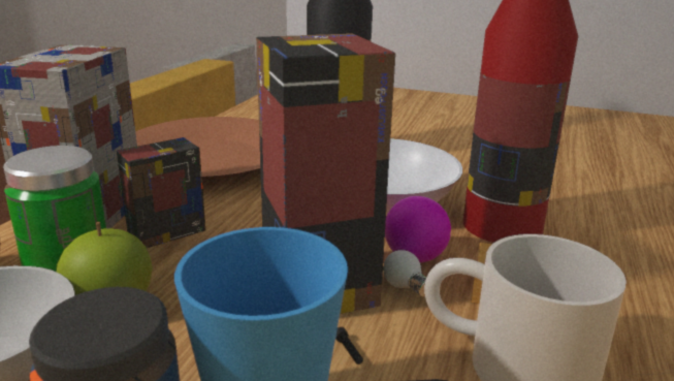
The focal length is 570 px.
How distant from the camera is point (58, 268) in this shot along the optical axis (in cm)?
39.5

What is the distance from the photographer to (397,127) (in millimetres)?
840

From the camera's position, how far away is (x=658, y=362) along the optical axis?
38.4 cm

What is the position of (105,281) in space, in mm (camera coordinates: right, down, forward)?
(-156, 61, 386)

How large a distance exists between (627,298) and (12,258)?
506 mm

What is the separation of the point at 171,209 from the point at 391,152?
0.263m

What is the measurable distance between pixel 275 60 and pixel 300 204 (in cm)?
9.5

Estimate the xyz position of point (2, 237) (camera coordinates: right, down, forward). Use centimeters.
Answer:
(-30.4, 4.3, 51.7)

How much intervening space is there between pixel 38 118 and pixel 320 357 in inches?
12.84

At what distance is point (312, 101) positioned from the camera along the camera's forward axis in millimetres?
350

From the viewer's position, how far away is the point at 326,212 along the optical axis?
385 mm

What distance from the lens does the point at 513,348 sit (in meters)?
0.335

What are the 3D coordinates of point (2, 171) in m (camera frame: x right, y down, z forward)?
(-1.479, -0.083, 2.510)

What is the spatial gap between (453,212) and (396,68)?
525mm

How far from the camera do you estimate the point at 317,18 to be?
2.048 feet

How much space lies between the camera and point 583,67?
940mm

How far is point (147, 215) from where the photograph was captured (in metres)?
0.494
